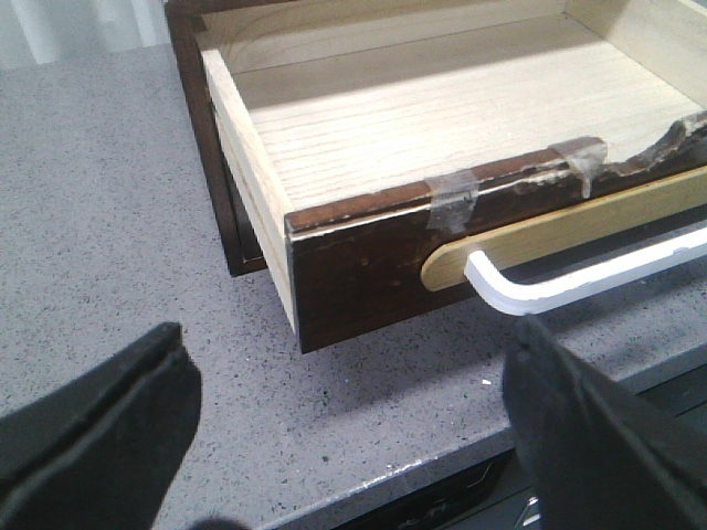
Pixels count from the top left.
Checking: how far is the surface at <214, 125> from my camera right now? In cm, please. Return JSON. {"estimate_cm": 33.2}
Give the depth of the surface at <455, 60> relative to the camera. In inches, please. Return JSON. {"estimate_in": 16.1}
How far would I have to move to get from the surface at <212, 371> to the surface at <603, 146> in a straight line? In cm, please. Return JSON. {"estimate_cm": 26.7}
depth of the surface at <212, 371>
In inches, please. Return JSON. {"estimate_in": 14.1}
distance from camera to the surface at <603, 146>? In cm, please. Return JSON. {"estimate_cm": 22.5}
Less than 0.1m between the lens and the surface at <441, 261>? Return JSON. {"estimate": false}
